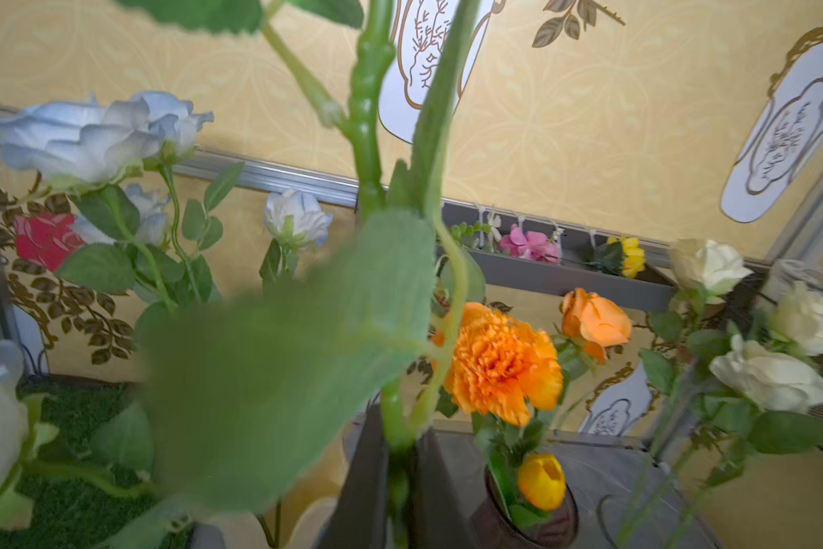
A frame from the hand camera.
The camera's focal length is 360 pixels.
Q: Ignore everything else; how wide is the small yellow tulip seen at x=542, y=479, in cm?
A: 3.6 centimetres
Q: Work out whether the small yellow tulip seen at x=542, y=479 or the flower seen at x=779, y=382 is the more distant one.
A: The flower
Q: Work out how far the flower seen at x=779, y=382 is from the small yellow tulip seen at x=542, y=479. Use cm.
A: 24.8 centimetres
